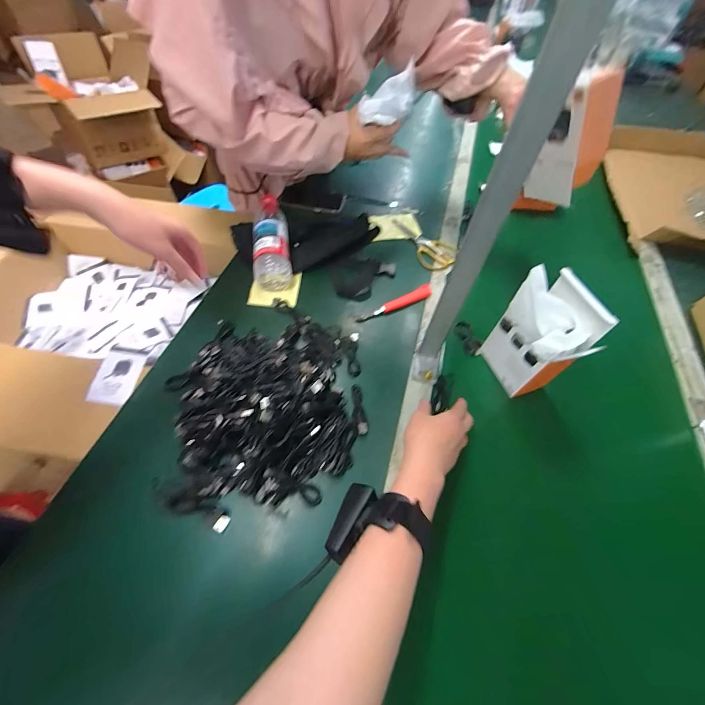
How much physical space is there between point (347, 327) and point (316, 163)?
298 mm

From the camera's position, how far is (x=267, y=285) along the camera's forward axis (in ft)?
1.927

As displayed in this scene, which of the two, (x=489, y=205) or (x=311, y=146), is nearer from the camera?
(x=489, y=205)

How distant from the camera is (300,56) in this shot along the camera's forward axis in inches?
19.60

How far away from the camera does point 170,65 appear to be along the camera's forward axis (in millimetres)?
424

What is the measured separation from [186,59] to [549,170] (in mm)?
569

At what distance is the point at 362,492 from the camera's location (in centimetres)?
32.7

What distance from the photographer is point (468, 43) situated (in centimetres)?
55.0

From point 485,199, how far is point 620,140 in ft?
3.589

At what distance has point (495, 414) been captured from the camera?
1.805 ft

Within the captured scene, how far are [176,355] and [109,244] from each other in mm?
510

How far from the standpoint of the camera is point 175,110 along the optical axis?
0.483 metres

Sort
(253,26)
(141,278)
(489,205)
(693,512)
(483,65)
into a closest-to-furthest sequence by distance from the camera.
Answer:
(489,205)
(693,512)
(253,26)
(483,65)
(141,278)

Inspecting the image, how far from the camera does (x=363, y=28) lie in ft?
1.731

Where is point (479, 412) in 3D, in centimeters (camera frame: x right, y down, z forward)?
(22.4, 10.6, 56.0)

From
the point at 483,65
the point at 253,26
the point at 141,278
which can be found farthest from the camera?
the point at 141,278

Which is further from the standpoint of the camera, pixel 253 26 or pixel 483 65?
pixel 483 65

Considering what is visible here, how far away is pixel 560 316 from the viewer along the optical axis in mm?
415

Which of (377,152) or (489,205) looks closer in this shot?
(489,205)

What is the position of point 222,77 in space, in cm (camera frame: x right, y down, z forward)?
(-17.8, -37.6, 43.6)

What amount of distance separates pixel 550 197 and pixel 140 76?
7.078ft

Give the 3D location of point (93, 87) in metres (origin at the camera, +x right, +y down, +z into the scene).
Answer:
(-1.109, -1.131, 1.360)

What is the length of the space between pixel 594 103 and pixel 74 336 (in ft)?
3.353
